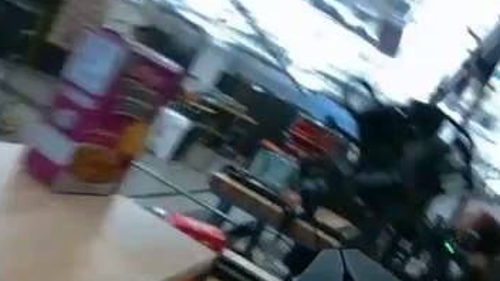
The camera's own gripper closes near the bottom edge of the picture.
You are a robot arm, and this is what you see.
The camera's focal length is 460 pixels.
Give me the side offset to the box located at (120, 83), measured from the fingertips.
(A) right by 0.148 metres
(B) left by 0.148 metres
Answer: (B) left by 0.148 metres
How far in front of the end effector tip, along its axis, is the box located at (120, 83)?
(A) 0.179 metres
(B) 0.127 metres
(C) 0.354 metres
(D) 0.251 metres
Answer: (D) 0.251 metres
